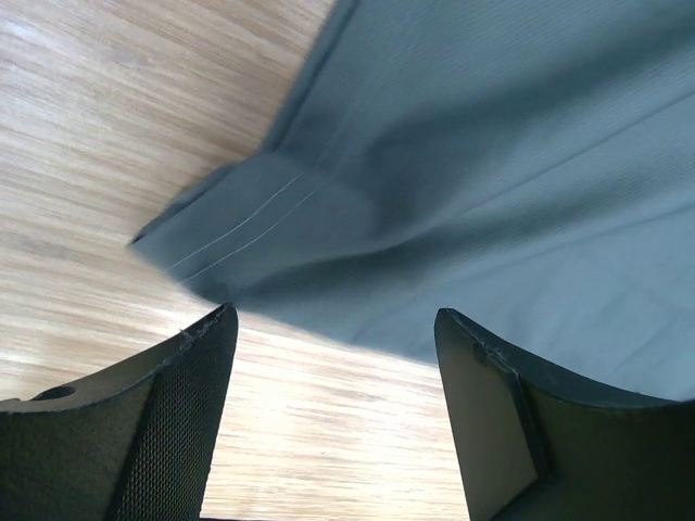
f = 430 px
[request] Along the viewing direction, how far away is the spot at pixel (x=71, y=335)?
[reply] Approx. 159mm
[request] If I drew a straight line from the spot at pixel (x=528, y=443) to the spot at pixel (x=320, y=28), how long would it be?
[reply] Approx. 119mm
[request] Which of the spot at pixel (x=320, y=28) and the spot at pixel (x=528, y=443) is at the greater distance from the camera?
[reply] The spot at pixel (x=320, y=28)
